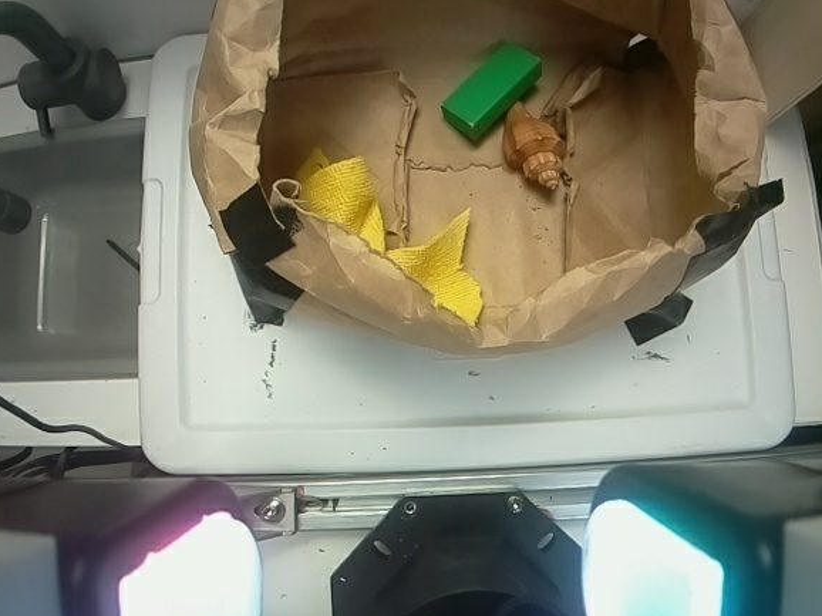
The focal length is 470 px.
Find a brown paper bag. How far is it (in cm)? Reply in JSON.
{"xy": [396, 302], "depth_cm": 16.9}
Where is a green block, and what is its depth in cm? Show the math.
Location: (492, 91)
Endpoints: (453, 127), (530, 52)
Size in pixels = sqrt((530 - 453)**2 + (127 - 52)**2) = 107 px
True size ~ 6.6 cm
Distance = focal length * true size / size in pixels = 470 * 6.6 / 107 = 29.0 cm
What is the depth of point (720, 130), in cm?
19.3
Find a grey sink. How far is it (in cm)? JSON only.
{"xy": [56, 266], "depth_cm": 35.4}
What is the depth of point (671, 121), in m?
0.272
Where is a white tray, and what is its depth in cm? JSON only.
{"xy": [467, 407], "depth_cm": 28.5}
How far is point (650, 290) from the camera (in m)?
0.181
